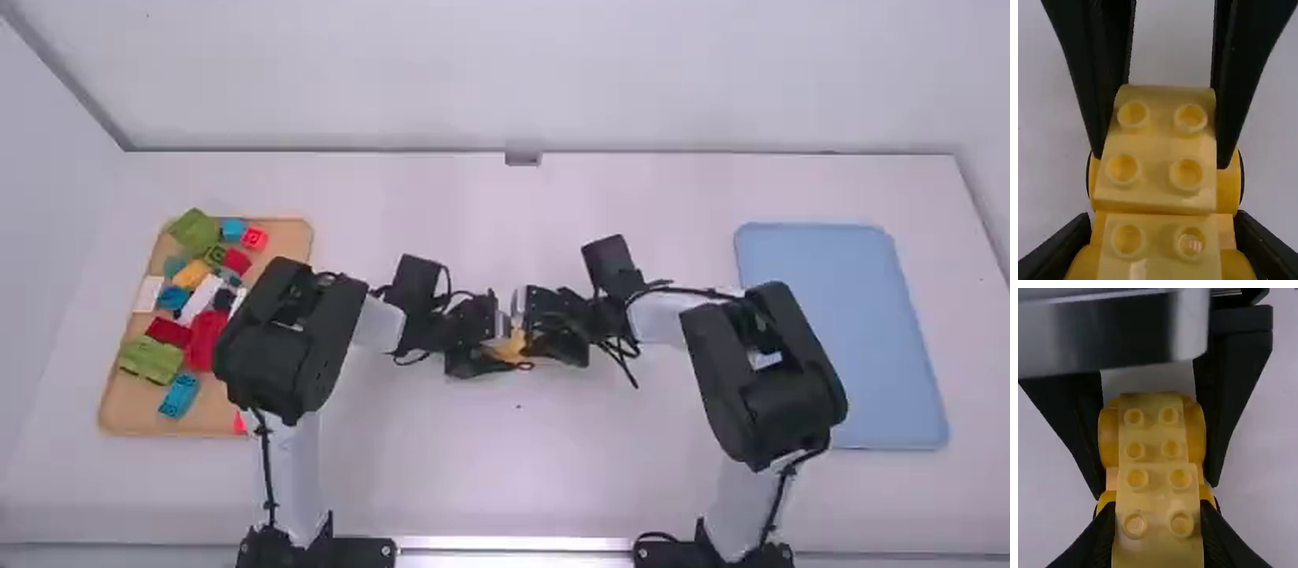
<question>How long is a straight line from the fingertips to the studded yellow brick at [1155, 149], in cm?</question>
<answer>about 4.4 cm</answer>
